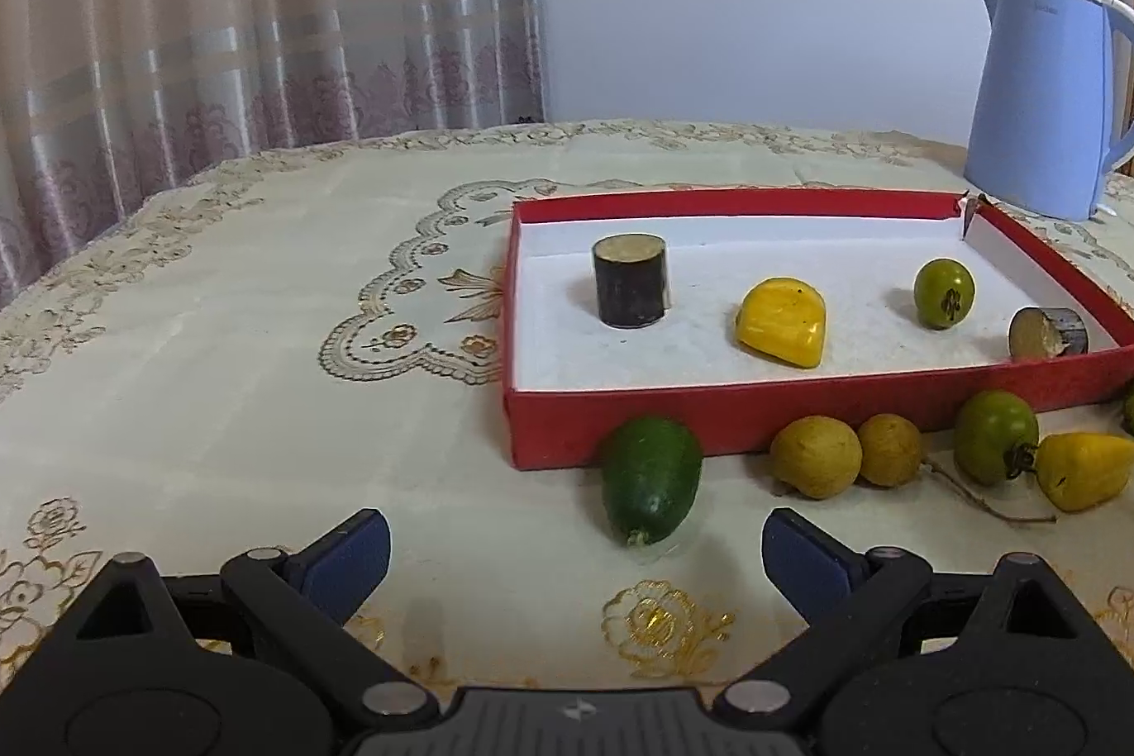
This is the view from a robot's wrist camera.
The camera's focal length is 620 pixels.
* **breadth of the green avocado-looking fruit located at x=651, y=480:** 3.1 centimetres.
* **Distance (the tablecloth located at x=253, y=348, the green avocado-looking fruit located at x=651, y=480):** 22.6 centimetres.
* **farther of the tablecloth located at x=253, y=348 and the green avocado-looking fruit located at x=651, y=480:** The tablecloth.
